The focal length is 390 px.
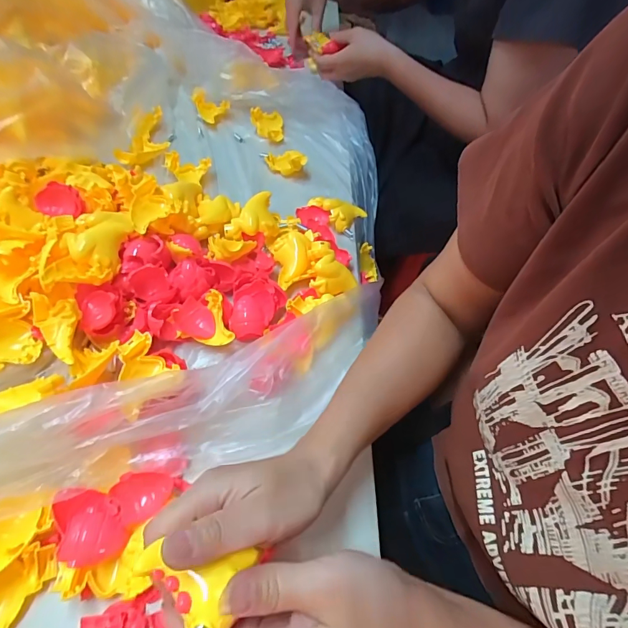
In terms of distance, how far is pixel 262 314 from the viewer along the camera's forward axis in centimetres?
42.4

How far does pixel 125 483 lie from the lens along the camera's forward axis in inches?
12.54

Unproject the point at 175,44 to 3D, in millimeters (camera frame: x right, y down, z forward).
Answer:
(-234, -455, 666)

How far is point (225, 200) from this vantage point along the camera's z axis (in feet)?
1.657

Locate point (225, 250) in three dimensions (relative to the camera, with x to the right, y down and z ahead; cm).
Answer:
(-9.5, -6.9, 42.5)

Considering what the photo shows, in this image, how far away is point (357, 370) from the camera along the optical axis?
34.7 centimetres

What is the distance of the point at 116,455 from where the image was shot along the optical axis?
0.324 meters

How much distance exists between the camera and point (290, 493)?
9.33 inches

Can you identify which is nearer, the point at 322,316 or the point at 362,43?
the point at 322,316

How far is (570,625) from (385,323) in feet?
0.767

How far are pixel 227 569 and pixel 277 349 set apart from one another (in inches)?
7.76

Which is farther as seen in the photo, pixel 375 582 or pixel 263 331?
pixel 263 331

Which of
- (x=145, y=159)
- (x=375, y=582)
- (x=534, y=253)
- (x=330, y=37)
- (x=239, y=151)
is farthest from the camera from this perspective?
(x=330, y=37)

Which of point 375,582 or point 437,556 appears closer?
point 375,582

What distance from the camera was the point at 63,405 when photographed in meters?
0.291

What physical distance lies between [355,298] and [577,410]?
0.813 feet

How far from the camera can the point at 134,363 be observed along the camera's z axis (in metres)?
0.365

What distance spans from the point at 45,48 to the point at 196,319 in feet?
1.497

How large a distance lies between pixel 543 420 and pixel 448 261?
0.481 feet

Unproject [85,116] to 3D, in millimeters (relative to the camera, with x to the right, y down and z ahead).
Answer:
(-328, -283, 565)

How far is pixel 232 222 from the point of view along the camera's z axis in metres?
0.494

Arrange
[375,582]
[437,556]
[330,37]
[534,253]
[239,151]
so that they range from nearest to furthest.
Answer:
[375,582], [534,253], [437,556], [239,151], [330,37]

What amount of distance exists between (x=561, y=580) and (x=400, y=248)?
2.660 feet
